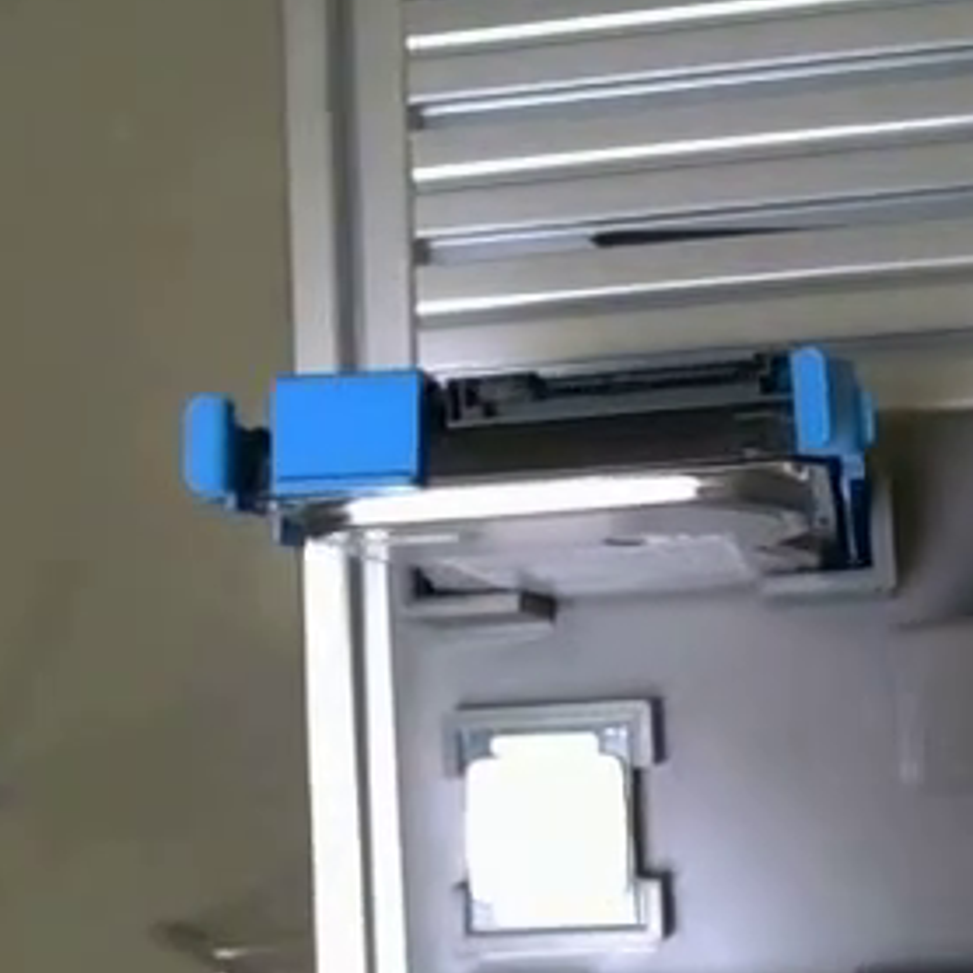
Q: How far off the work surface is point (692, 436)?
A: 15.2 centimeters.
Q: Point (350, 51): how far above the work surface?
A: 0.0 centimeters.
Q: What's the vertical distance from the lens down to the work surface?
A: 37.6 centimeters.
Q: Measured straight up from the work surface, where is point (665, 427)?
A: 15.2 centimeters.
